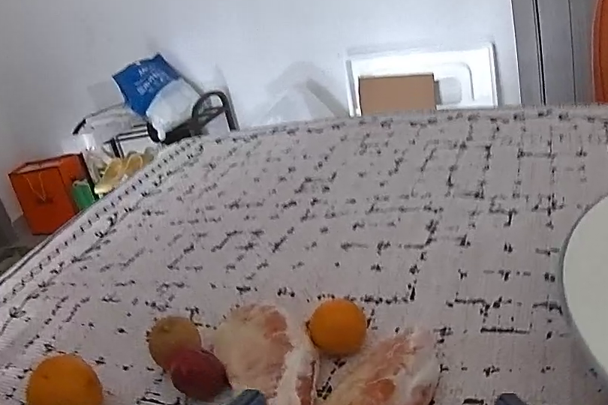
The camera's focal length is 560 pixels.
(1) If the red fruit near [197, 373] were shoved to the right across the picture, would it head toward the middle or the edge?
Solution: The middle
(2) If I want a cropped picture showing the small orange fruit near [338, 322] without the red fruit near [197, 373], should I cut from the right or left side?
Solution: Left
